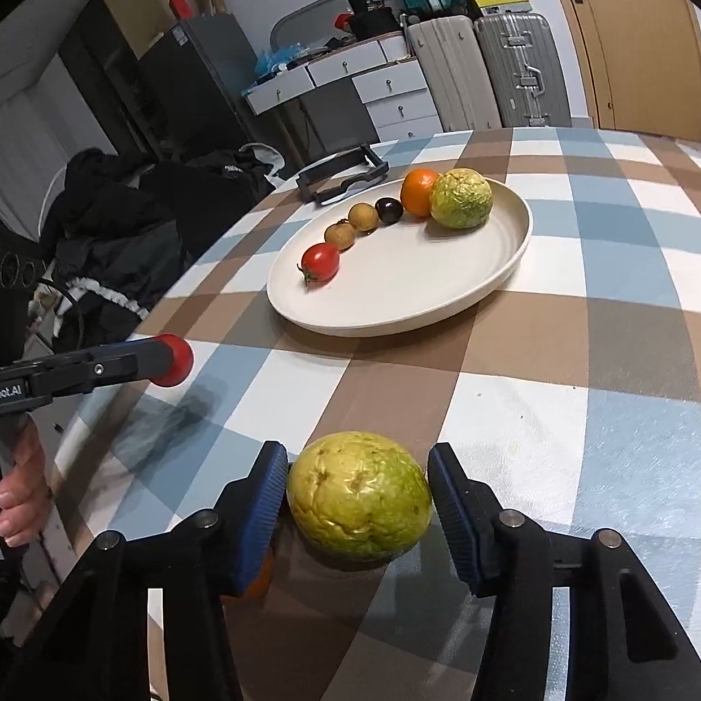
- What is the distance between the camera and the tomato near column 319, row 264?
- About 0.244m.
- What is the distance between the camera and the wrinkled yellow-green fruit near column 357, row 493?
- About 0.100m.
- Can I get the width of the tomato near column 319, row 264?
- About 0.032m.
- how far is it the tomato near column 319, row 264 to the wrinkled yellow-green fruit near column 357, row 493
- About 0.186m.
